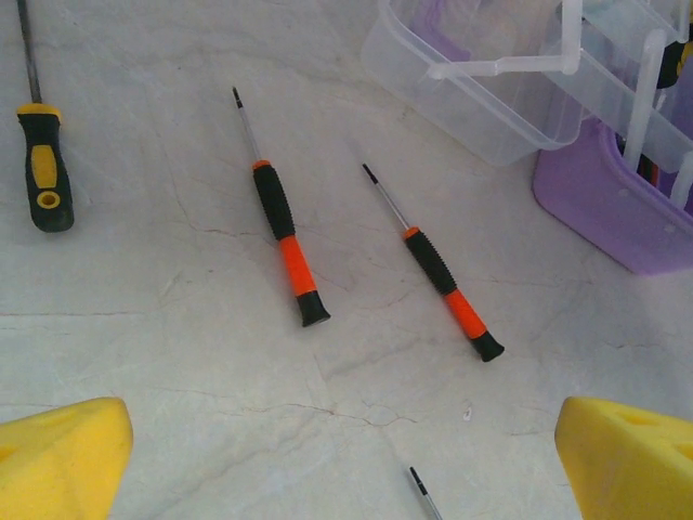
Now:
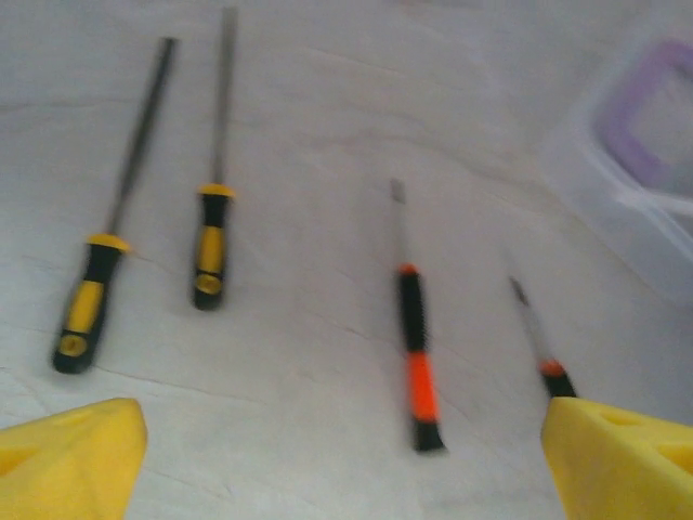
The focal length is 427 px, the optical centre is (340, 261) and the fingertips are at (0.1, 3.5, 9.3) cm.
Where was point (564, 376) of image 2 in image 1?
[426, 242]
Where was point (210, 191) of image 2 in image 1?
[31, 110]
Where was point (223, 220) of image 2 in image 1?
[51, 139]
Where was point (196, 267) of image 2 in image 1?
[32, 189]
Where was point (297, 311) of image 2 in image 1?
[156, 221]
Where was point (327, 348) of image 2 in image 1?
[196, 251]
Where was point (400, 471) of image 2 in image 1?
[293, 349]
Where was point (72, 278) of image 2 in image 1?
out of view
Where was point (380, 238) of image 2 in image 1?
[229, 144]
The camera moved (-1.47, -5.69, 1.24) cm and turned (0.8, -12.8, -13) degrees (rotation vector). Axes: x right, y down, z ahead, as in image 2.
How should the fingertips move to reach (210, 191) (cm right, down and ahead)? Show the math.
Match in image 1: (31, 110)
Lens distortion: small
With the camera's turn undone = (31, 110) rotated by (-0.8, 12.8, 13) degrees = (193, 85)
Shift in y = 85 - 191 = -106 px
Pixels from centre = 85 - 261 = -176 px
Depth = (focal length * move down - pixels from centre * move ahead) / shift = (427 * (-5.69) - (-176) * 1.24) / (-106) = (-2429.63 - (-218.24)) / (-106) = -2211.39 / (-106) = 20.9 cm
Right of the camera = (x - centre x) * depth / focal length = (210 - 340) * 20.9 / 427 = -6.4 cm
Down from the camera = (y - centre y) * depth / focal length = (191 - 261) * 20.9 / 427 = -3.4 cm
Offset = (right, down, depth) - fingertips = (-6.4, -3.4, 20.9) - (0.1, 3.5, 9.3) = (-6.5, -6.9, 11.6) cm
Between the fingers? no
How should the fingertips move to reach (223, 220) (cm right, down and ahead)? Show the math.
Match in image 1: (51, 139)
Lens distortion: small
With the camera's turn undone = (51, 139) rotated by (-0.8, 12.8, 13) degrees = (203, 113)
Shift in y = 113 - 220 = -107 px
Pixels from centre = 113 - 261 = -148 px
Depth = (focal length * move down - pixels from centre * move ahead) / shift = (427 * (-5.69) - (-148) * 1.24) / (-107) = (-2429.63 - (-183.52)) / (-107) = -2246.11 / (-107) = 21.0 cm
Right of the camera = (x - centre x) * depth / focal length = (223 - 340) * 21.0 / 427 = -5.8 cm
Down from the camera = (y - centre y) * depth / focal length = (220 - 261) * 21.0 / 427 = -2.0 cm
Offset = (right, down, depth) - fingertips = (-5.8, -2.0, 21.0) - (0.1, 3.5, 9.3) = (-5.9, -5.5, 11.7) cm
Between the fingers? no
